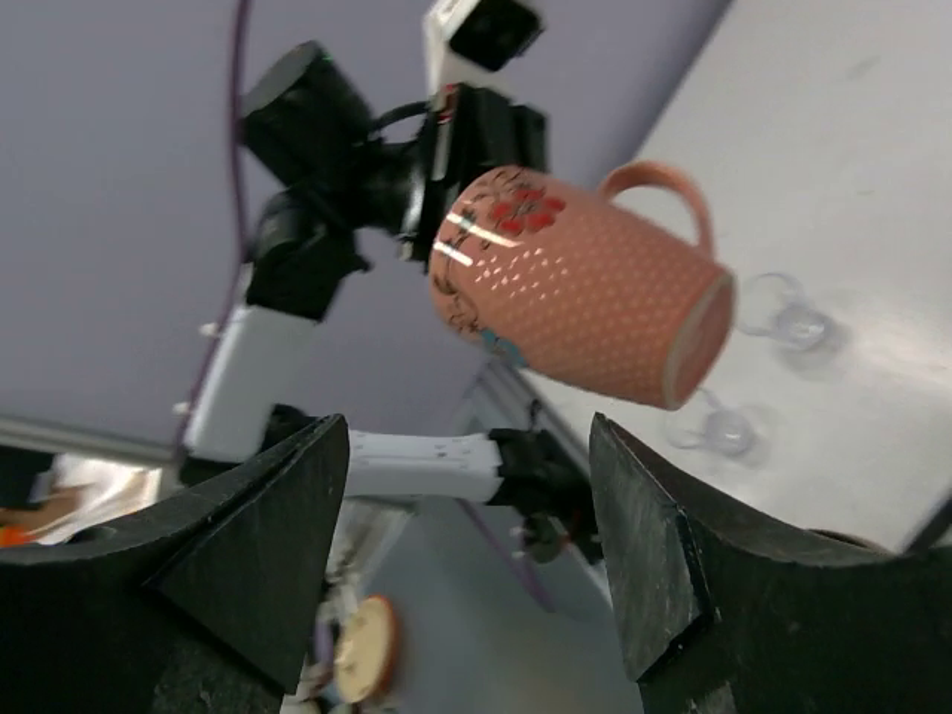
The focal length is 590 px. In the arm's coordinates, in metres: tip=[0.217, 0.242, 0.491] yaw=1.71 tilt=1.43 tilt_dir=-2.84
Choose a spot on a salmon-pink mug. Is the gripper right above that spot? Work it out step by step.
Salmon-pink mug: at (554, 275)
Where the gripper would land: right of the picture
Gap right in the picture ≈ -0.007 m
Gap up in the picture ≈ 0.072 m
Picture right, in the arm's axes = (cos(yaw), sin(yaw)) = (cos(1.71), sin(1.71)) = (-0.139, 0.990)
Picture up, in the arm's axes = (-sin(yaw), cos(yaw)) = (-0.990, -0.139)
Move = gap right × picture right + gap up × picture up = -0.007 × (-0.139, 0.990) + 0.072 × (-0.990, -0.139) = (-0.070, -0.017) m
New position = tip + move = (0.217, 0.242) + (-0.070, -0.017) = (0.147, 0.225) m
Length of the move = √((-0.070)² + (-0.017)²) = 0.072 m
Lined up (within 0.02 m)? 0.072 ≥ 0.02, so no
